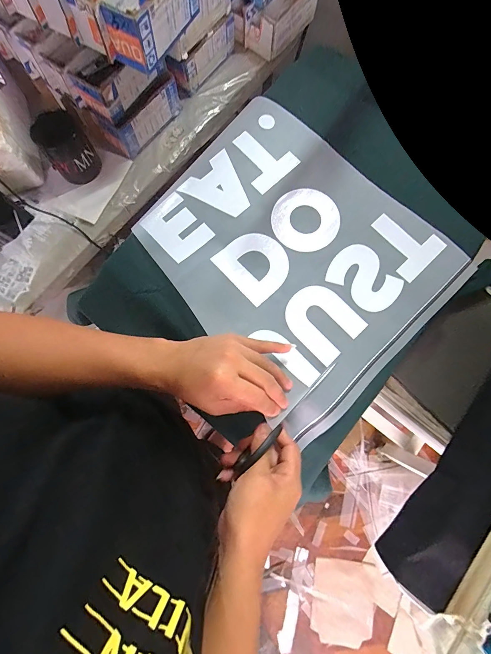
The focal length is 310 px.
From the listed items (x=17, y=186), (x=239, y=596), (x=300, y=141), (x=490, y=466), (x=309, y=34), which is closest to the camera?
(x=239, y=596)

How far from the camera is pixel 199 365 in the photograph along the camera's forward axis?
0.308 metres

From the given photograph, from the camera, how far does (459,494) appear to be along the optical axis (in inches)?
15.53

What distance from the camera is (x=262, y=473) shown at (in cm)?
30.4

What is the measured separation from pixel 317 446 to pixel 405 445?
78.4cm

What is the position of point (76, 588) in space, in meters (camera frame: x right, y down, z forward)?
(-0.102, 0.157, 0.192)

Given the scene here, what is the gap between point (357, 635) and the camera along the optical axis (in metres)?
1.114

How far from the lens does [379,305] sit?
428mm

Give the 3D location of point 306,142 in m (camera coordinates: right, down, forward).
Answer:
(0.093, -0.284, 0.464)

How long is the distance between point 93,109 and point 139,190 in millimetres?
147

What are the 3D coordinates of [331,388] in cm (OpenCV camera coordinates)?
(10.8, 7.6, 39.7)

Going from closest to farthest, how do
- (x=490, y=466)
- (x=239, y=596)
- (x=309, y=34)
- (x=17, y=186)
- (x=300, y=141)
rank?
1. (x=239, y=596)
2. (x=490, y=466)
3. (x=300, y=141)
4. (x=17, y=186)
5. (x=309, y=34)

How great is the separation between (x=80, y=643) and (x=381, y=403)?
44.4 cm

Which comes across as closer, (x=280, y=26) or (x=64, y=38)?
(x=64, y=38)

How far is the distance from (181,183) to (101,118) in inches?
9.23

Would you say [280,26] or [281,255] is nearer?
[281,255]

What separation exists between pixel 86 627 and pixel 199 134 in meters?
0.720

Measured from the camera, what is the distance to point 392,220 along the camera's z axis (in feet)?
1.486

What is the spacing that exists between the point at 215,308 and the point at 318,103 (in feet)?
1.168

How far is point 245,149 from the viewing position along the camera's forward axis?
46.1 cm

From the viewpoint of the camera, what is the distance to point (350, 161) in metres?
0.469

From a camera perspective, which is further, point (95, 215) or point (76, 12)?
point (95, 215)

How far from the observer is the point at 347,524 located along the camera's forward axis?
1177 mm
